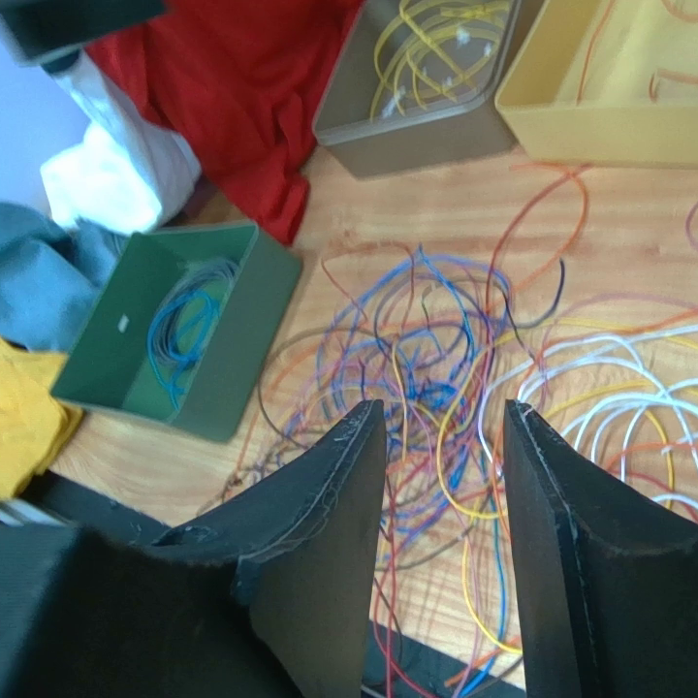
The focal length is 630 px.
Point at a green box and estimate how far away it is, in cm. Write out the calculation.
Location: (108, 381)
Edges: (140, 417), (221, 225)
Span in the image = sqrt((221 - 140)^2 + (417 - 225)^2) = 208 px
Actual span: about 20.2 cm
Depth = focal length * actual span / span in the image = 630 * 20.2 / 208 = 61.2 cm
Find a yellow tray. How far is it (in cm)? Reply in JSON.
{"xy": [586, 114], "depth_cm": 39.4}
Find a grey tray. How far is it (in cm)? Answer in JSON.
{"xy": [384, 142], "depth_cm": 51.8}
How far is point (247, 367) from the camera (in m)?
0.52
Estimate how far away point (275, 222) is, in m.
0.61
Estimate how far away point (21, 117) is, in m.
0.75
